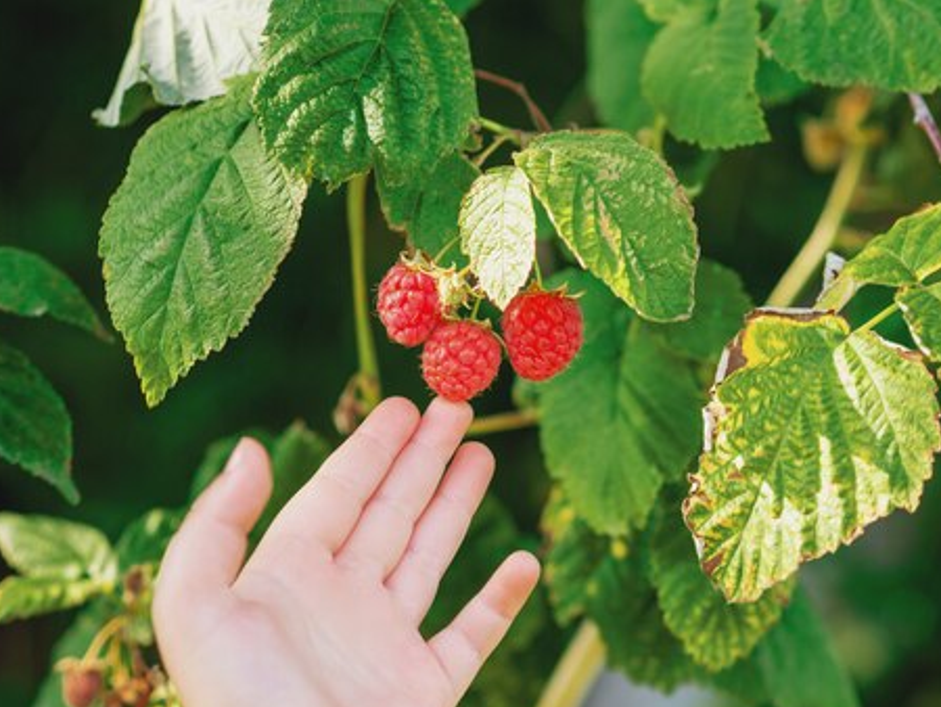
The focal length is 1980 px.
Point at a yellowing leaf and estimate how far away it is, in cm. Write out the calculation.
Position in the image: (806, 446)
Opposite edges: (714, 578), (881, 339)
Size in pixels = √((881 − 714)² + (578 − 339)²) = 292 px
Real size ≈ 5.7 cm
Distance from the camera = focal length × real size / size in pixels = 1980 × 5.7 / 292 = 38.7 cm
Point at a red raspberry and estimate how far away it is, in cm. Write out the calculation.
Position in the image: (542, 333)
Opposite edges: (534, 379), (548, 293)
Size in pixels = √((548 − 534)² + (379 − 293)²) = 87 px
Real size ≈ 1.8 cm
Distance from the camera = focal length × real size / size in pixels = 1980 × 1.8 / 87 = 41.0 cm
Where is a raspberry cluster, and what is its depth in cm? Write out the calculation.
Position in the image: (475, 339)
Opposite edges: (379, 314), (578, 350)
Size in pixels = √((578 − 379)² + (350 − 314)²) = 202 px
Real size ≈ 4.2 cm
Distance from the camera = focal length × real size / size in pixels = 1980 × 4.2 / 202 = 41.2 cm
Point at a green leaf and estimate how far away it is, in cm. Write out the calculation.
Position in the image: (193, 237)
Opposite edges: (147, 400), (239, 86)
Size in pixels = √((239 − 147)² + (400 − 86)²) = 327 px
Real size ≈ 6.7 cm
Distance from the camera = focal length × real size / size in pixels = 1980 × 6.7 / 327 = 40.6 cm
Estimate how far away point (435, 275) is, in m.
0.413
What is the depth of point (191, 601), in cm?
42.9
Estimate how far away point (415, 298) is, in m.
0.415
